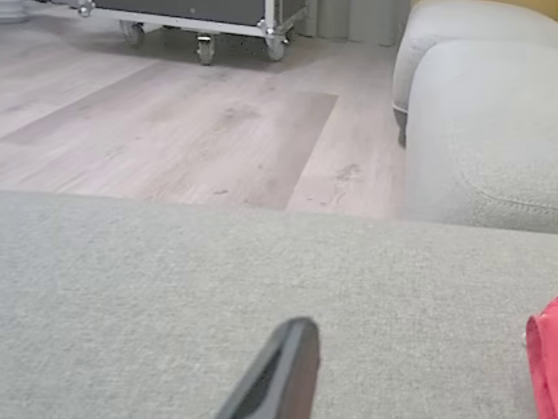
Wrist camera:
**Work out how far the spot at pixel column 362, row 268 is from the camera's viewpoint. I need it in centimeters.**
Its depth is about 36.5 cm.

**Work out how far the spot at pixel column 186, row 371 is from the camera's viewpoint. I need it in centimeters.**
Its depth is about 27.5 cm.

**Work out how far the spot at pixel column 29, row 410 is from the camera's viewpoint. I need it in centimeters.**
Its depth is about 25.6 cm.

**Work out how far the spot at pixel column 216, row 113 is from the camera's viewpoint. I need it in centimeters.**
Its depth is about 208.3 cm.

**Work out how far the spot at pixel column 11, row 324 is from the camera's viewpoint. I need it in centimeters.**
Its depth is about 31.3 cm.

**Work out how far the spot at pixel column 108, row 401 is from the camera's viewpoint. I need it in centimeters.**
Its depth is about 25.9 cm.

